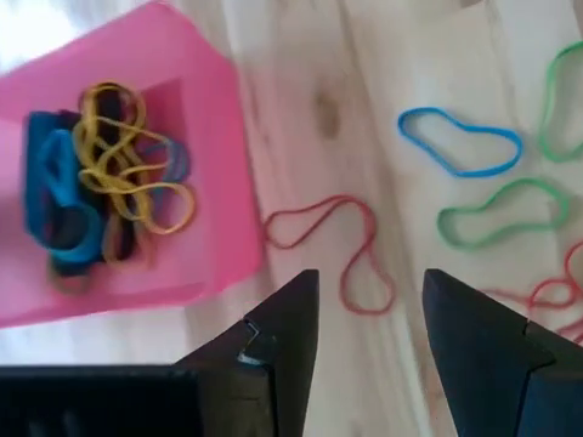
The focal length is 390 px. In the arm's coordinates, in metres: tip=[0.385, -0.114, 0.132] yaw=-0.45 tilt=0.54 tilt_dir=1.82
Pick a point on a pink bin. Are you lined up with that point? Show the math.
Pink bin: at (147, 52)
Spot straight below the gripper: (444, 265)
Gap right in the image ~ -0.200 m
Gap up in the image ~ 0.152 m
Image right, in the arm's axes = (cos(yaw), sin(yaw)) = (cos(-0.45), sin(-0.45)) = (0.900, -0.435)
Image up, in the arm's axes = (-sin(yaw), cos(yaw)) = (0.435, 0.900)
Move = gap right * image right + gap up * image up = -0.200 * (0.900, -0.435) + 0.152 * (0.435, 0.900) = (-0.114, 0.224) m
New position = tip + move = (0.385, -0.114) + (-0.114, 0.224) = (0.271, 0.110) m
Distance to move = sqrt((-0.114)**2 + 0.224**2) = 0.251 m
Lined up (within 0.02 m)? 0.251 >= 0.02, so no
